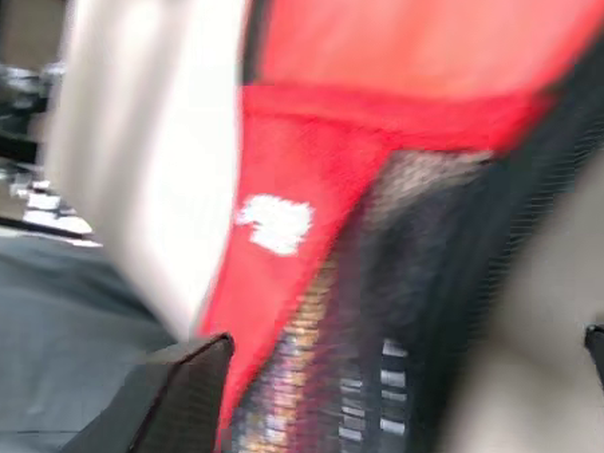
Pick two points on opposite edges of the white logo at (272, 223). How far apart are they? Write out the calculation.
Real span ~ 1.7 cm
Endpoints: (261, 246), (284, 199)
Apparent span = sqrt((284 - 261)**2 + (246 - 199)**2) = 52 px
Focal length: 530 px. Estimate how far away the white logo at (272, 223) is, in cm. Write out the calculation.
Depth = focal length * real span / apparent span = 530 * 1.7 / 52 = 17.3 cm
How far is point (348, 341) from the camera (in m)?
0.132
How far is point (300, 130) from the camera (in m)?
0.162
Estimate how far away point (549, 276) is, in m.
0.110
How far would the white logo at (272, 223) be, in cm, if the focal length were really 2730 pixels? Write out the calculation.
Depth = focal length * real span / apparent span = 2730 * 1.7 / 52 = 89.2 cm
